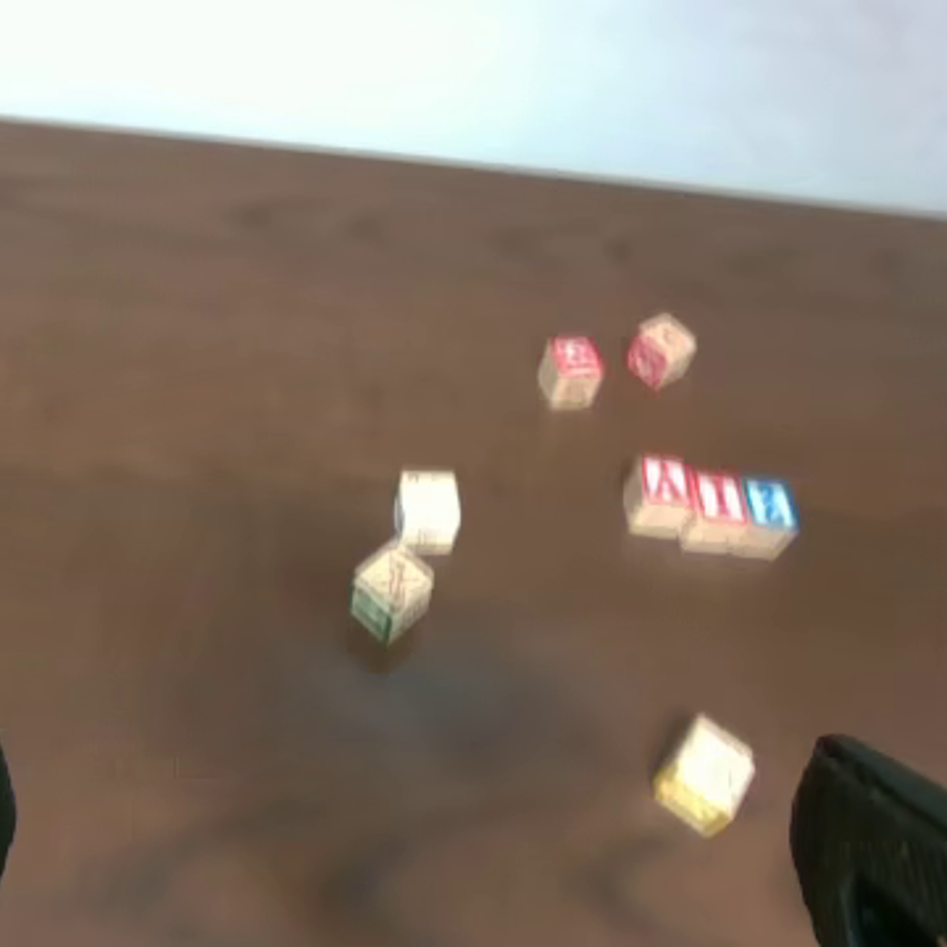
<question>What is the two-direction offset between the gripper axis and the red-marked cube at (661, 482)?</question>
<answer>15.2 cm to the right; 14.8 cm down</answer>
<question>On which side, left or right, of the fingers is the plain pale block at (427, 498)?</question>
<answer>right</answer>
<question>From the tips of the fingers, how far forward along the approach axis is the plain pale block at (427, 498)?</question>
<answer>around 33.5 cm</answer>
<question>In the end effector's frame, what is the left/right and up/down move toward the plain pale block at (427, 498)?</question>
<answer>1.7 cm to the right; 14.1 cm down</answer>
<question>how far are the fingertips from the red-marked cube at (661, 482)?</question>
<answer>around 42.4 cm</answer>
